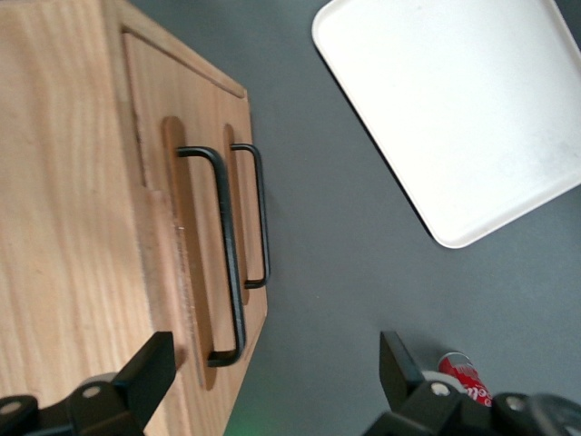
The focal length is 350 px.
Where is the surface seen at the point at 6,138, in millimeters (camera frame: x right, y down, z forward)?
(-161, -45, 194)

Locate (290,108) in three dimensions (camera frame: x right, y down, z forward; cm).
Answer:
(-0.7, -15.6, 49.8)

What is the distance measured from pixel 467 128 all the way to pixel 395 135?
3.83 inches

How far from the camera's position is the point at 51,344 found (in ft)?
0.721

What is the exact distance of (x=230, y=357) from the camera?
269 millimetres

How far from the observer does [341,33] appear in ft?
1.538

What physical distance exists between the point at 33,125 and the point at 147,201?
7.1 cm

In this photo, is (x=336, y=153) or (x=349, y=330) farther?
(x=349, y=330)

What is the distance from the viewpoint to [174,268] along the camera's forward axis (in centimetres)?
23.5

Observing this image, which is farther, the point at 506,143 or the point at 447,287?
the point at 447,287

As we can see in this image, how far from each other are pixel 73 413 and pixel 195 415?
6.82 inches

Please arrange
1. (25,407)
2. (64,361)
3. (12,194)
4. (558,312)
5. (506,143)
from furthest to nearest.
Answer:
(558,312), (506,143), (64,361), (12,194), (25,407)

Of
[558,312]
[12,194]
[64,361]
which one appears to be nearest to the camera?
[12,194]

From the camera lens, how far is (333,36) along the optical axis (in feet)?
1.543

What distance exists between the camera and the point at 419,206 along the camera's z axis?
0.506 metres

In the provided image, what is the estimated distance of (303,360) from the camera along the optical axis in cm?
58.2

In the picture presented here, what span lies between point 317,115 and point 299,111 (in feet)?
0.087

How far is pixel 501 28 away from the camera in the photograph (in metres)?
0.449

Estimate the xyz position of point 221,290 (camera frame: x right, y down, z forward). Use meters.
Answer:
(-0.064, 0.063, 0.308)

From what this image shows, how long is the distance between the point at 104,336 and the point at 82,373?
0.033 meters

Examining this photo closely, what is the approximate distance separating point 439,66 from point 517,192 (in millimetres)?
207

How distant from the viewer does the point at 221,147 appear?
13.95 inches
